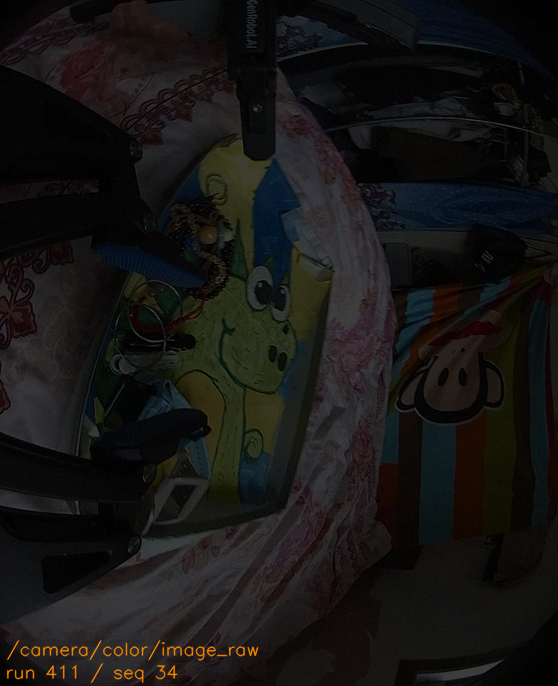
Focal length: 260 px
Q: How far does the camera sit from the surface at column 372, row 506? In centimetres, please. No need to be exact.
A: 107
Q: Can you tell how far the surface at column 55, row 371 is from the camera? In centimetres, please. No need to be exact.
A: 12
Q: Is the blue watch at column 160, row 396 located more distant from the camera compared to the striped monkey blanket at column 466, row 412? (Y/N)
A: N
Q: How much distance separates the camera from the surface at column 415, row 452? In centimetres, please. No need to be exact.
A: 121
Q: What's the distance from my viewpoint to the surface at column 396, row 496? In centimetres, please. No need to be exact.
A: 116
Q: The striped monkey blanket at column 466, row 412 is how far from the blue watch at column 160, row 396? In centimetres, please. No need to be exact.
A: 155
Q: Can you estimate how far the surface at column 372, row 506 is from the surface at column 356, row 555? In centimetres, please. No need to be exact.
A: 28
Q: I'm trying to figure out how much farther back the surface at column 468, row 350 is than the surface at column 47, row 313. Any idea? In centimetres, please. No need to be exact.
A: 106
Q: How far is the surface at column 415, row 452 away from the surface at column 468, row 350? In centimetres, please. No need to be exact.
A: 64
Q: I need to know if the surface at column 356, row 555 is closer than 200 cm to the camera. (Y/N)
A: Y
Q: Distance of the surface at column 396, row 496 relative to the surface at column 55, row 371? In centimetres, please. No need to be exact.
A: 157
